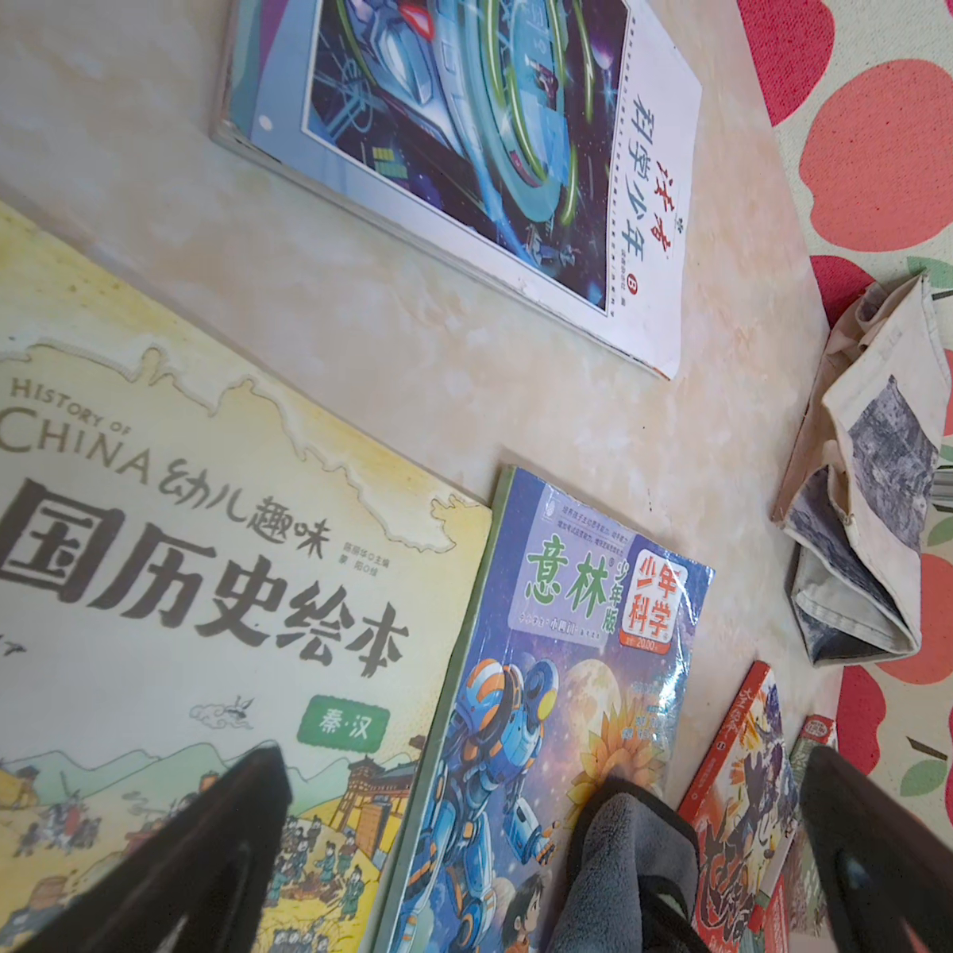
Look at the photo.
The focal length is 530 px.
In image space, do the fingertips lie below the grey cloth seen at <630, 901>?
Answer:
No.
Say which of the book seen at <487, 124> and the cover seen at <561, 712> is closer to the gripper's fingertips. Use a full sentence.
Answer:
Of the book seen at <487, 124> and the cover seen at <561, 712>, the fingers are closer to the cover.
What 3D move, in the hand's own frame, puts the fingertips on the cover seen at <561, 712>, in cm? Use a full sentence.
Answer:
The TCP reaches the cover seen at <561, 712> after a tool-frame translation of 1 cm right, 14 cm down and 12 cm forward.
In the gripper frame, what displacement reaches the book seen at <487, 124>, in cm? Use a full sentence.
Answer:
The hand-frame displacement from the fingertips to the book seen at <487, 124> is 2 cm left, 11 cm up and 19 cm forward.
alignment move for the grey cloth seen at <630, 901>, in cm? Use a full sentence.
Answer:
To line the gripper up with the grey cloth, it should move 4 cm right and 21 cm down.
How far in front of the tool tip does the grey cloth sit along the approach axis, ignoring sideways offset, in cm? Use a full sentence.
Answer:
The forward distance from the fingertips along the approach axis to the grey cloth is 8 cm.
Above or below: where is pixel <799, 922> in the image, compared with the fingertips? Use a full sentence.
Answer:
Pixel <799, 922> appears below the fingertips in the image.
